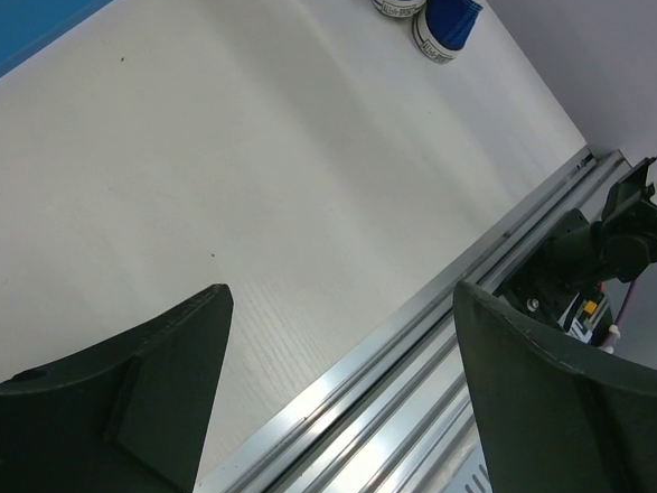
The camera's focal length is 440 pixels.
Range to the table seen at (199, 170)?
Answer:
about 34.2 centimeters
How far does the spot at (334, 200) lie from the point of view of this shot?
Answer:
about 39.1 centimeters
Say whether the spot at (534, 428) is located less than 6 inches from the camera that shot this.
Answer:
yes
